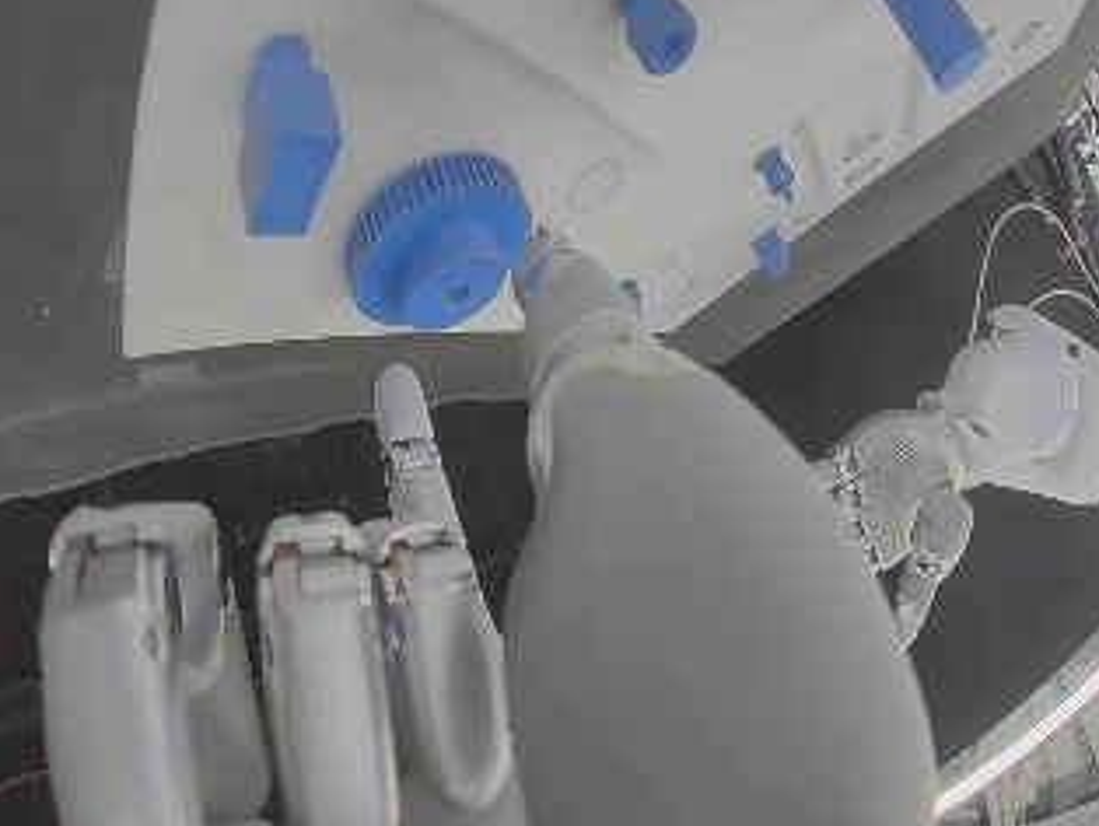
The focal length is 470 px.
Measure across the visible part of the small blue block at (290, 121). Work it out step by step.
Actual span ≈ 3.3 cm
Endpoints: (290, 36), (290, 236)
Span in pixels = 236 − 36 = 200 px
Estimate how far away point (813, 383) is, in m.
0.892
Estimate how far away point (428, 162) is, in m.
0.121
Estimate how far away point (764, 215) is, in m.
0.266
